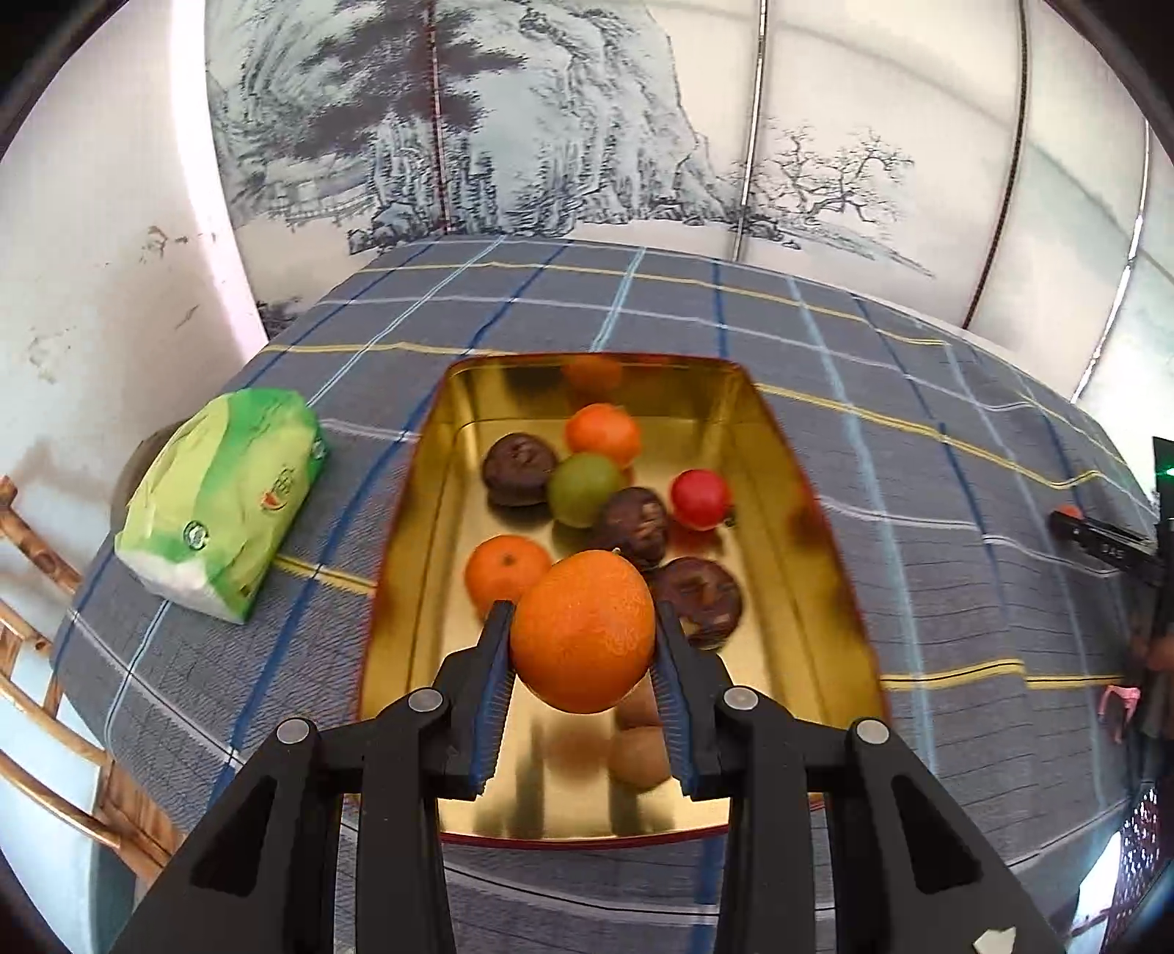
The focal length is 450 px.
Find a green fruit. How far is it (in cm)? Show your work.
Position in the image: (580, 485)
Edges: (555, 518), (605, 457)
Size in pixels = √((605 - 555)² + (518 - 457)²) = 79 px
True size ≈ 3.7 cm
Depth = focal length · true size / size in pixels = 450 · 3.7 / 79 = 21.1 cm
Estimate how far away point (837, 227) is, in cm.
56.6
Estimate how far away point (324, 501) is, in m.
0.237
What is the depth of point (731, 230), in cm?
62.2
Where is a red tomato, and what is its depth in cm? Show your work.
Position in the image: (698, 494)
Edges: (700, 469), (700, 530)
Size in pixels = 530 - 469 = 61 px
True size ≈ 3.0 cm
Depth = focal length · true size / size in pixels = 450 · 3.0 / 61 = 22.1 cm
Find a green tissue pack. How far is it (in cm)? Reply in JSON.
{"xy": [210, 514], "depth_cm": 17.0}
